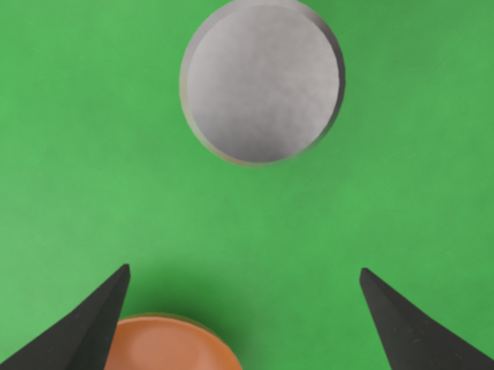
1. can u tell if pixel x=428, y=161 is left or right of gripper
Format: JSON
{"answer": "right"}
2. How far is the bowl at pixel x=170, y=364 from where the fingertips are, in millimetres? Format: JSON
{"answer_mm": 251}
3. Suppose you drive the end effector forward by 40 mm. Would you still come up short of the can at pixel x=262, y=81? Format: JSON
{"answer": false}
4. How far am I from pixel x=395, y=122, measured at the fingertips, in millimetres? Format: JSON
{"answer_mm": 182}
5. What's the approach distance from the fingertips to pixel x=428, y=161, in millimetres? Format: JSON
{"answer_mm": 135}
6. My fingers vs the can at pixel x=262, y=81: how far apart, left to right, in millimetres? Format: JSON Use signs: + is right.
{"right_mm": 7}
